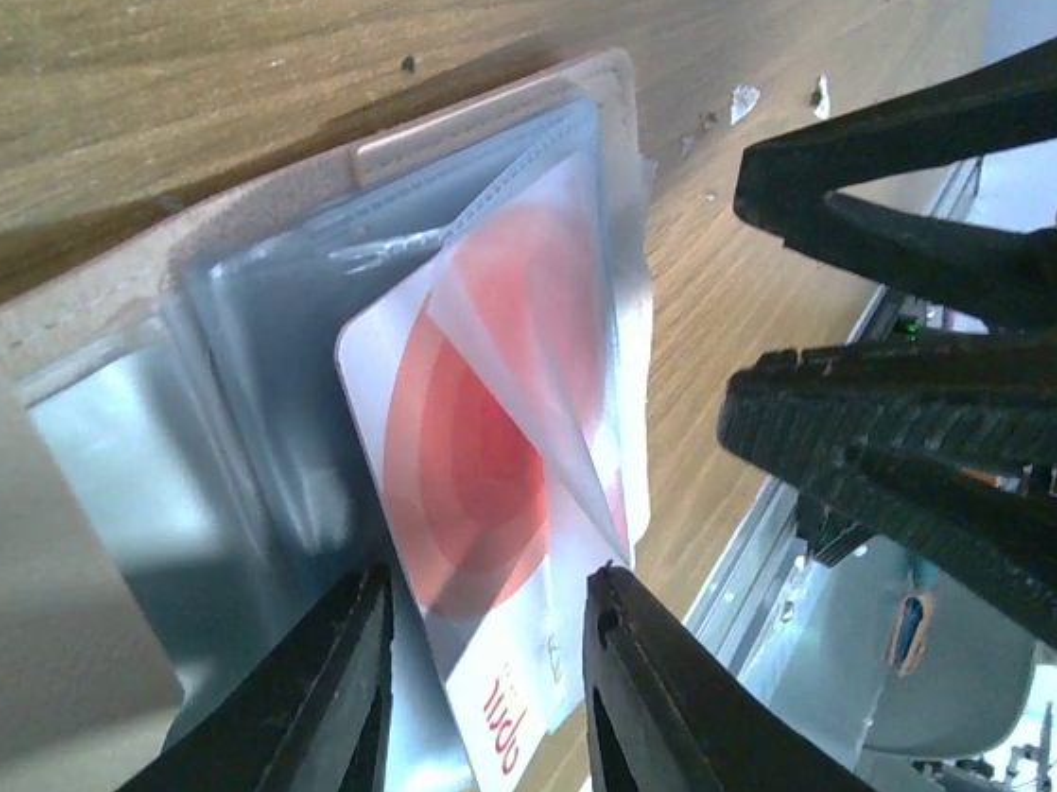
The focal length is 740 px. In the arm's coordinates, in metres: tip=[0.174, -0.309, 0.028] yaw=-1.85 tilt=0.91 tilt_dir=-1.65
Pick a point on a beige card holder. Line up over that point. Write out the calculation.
Beige card holder: pixel (27, 671)
Spot straight below the gripper: (431, 589)
Offset right in the image ≈ -0.046 m
Offset up in the image ≈ 0.012 m (as if seen from straight overhead; perspective puts the point's pixel below the landing spot)
Image right, in the arm's axes = (cos(yaw), sin(yaw)) = (cos(-1.85), sin(-1.85)) = (-0.276, -0.961)
Image up, in the arm's axes = (-sin(yaw), cos(yaw)) = (0.961, -0.276)
Move = offset right × image right + offset up × image up = -0.046 × (-0.276, -0.961) + 0.012 × (0.961, -0.276) = (0.024, 0.041) m
Target = tip + move = (0.174, -0.309) + (0.024, 0.041) = (0.198, -0.268) m
Distance to move = √(0.024² + 0.041²) = 0.048 m
Already lined up (within 0.02 m)? 0.048 ≥ 0.02, so no
